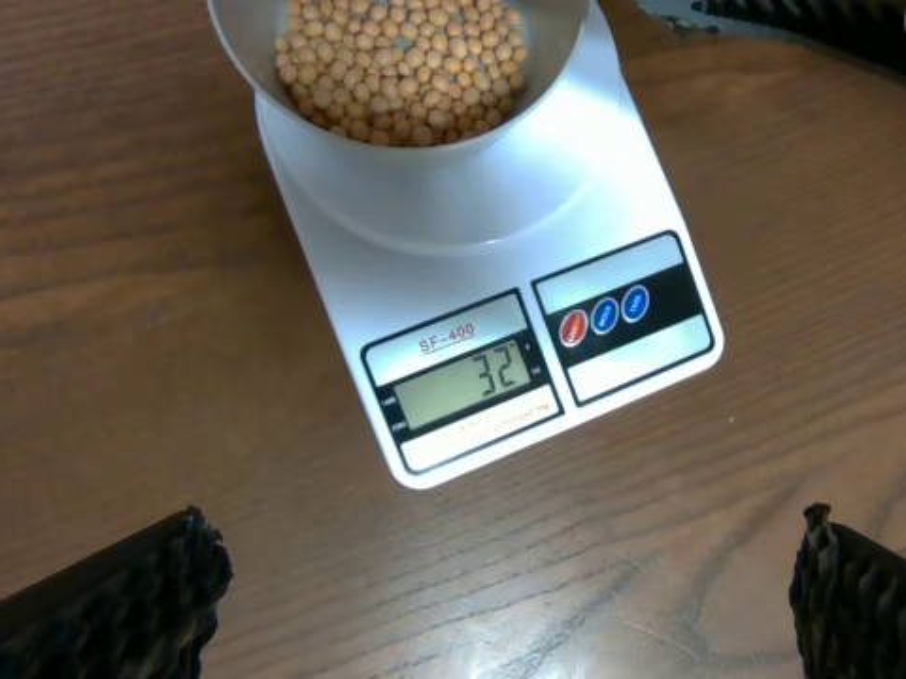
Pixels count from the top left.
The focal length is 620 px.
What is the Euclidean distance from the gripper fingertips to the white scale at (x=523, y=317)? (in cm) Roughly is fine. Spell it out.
sixteen centimetres
